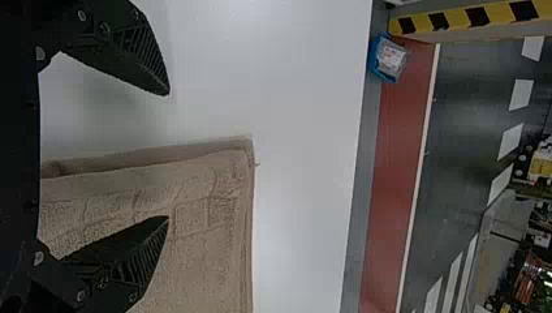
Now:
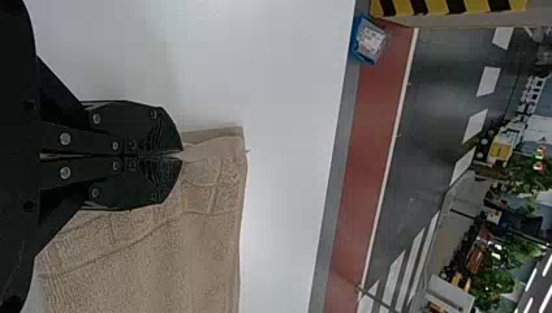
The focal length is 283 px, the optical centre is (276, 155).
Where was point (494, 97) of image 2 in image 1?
[529, 110]
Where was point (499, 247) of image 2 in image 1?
[551, 274]
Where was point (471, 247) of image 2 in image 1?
[519, 274]
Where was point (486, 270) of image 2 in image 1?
[539, 301]
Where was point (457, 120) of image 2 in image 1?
[489, 136]
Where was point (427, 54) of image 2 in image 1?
[451, 69]
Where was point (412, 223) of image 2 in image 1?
[447, 248]
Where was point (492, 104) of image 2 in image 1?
[528, 119]
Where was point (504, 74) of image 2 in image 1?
[538, 87]
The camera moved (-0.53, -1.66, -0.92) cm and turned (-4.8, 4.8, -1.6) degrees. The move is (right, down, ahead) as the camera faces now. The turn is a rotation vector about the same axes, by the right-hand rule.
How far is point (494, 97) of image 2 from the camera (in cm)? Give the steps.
In image 1: (529, 110)
Lens distortion: small
Corrected for the turn = (529, 110) rotated by (4.8, -4.8, 1.6) degrees = (494, 96)
Disparity in y = 96 - 97 = -1 px, too small to triangulate
Depth by eye ≈ 692.8 cm
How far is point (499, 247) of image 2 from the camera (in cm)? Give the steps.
In image 1: (551, 274)
Lens distortion: small
Corrected for the turn = (551, 274) rotated by (4.8, -4.8, 1.6) degrees = (498, 246)
Disparity in x = 498 - 499 = -1 px, too small to triangulate
Depth by eye ≈ 1066.2 cm
